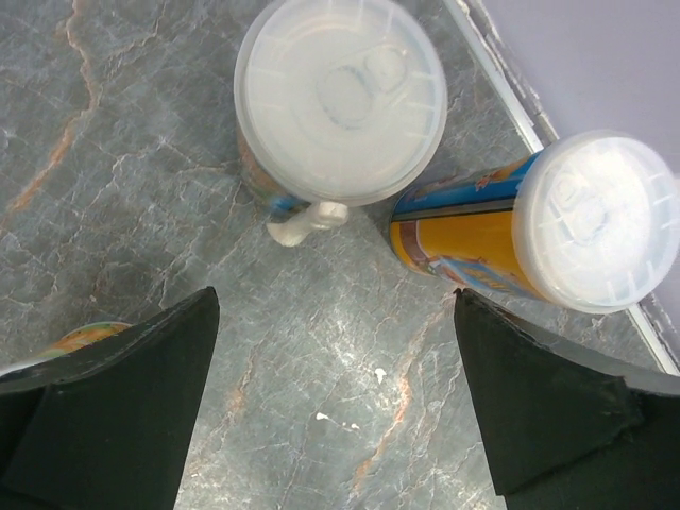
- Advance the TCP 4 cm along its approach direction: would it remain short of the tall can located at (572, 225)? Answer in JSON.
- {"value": false}
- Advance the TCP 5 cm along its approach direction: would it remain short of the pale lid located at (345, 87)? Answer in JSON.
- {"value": false}
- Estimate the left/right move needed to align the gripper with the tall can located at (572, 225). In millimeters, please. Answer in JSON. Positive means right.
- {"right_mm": 84}
